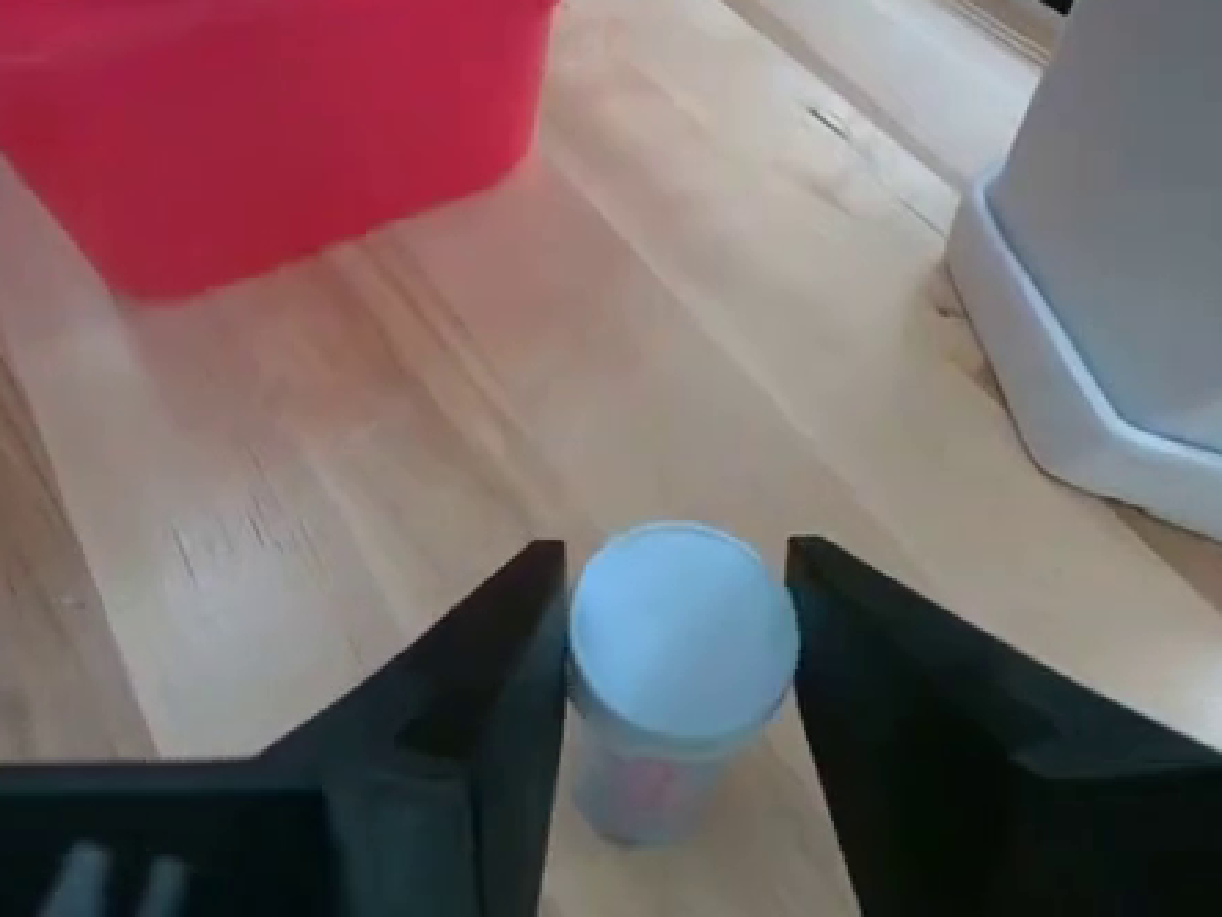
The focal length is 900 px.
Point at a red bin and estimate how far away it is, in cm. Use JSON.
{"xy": [240, 86], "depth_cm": 16.6}
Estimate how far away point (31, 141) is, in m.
0.16
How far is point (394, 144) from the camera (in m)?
0.20
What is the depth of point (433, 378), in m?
0.19
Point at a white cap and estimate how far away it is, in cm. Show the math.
Pixel: (681, 618)
Edges: (685, 524), (685, 742)
Apparent size = 742 - 524 = 218 px
True size ~ 2.5 cm
Depth = focal length * true size / apparent size = 900 * 2.5 / 218 = 10.3 cm
